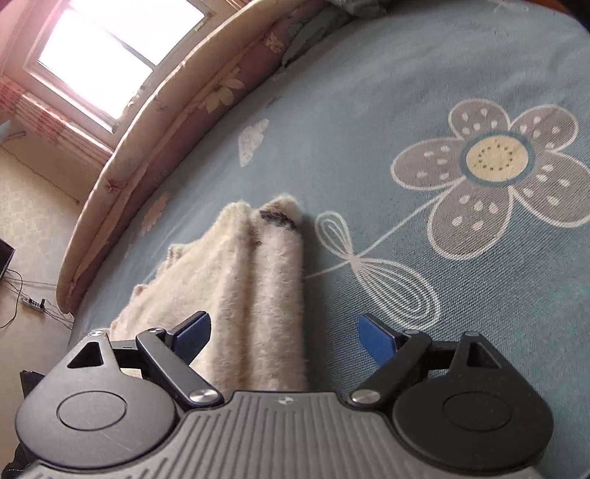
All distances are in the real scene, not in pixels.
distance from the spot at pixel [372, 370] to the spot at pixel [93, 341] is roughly 13.2 cm
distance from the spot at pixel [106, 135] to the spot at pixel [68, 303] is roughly 167.8 cm
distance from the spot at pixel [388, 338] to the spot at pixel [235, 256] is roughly 14.5 cm
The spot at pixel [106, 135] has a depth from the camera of 200.2 cm.
